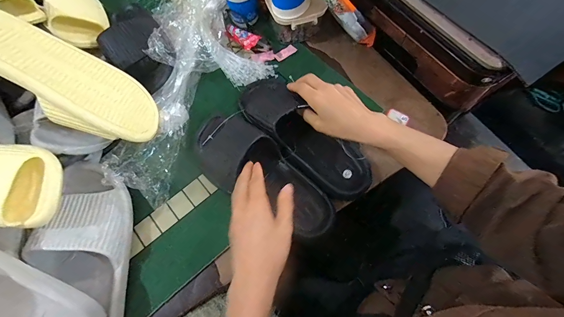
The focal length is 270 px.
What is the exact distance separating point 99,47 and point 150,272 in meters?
0.404

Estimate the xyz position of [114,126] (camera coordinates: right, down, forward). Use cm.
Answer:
(-23.7, -4.5, 38.4)

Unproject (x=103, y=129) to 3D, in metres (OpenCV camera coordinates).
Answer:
(-0.250, -0.040, 0.380)

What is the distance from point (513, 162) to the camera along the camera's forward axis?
1.068 ft

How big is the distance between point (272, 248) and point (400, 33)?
0.459 meters

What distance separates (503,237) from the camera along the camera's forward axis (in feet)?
1.046

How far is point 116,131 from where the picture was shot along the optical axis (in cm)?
38.6

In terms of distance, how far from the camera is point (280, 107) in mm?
429

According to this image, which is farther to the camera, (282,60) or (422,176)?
(282,60)

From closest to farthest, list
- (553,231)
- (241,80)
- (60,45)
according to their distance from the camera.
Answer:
1. (553,231)
2. (60,45)
3. (241,80)

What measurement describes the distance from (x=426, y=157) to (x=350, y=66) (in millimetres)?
258

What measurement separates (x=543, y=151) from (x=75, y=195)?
3.658 ft

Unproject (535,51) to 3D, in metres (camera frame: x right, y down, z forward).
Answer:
(0.614, -0.260, 0.656)

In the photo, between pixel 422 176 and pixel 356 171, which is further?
pixel 356 171

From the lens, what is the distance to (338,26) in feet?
1.785

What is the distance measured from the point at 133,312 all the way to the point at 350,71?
53.6 centimetres

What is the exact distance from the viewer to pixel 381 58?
53.2 centimetres

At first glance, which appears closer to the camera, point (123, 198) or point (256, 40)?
point (123, 198)

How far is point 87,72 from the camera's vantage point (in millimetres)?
382

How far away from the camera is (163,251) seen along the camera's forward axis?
1.323 ft

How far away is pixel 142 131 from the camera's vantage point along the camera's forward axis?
41.1 centimetres

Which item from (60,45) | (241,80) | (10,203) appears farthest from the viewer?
(241,80)

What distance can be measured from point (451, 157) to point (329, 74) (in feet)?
0.896
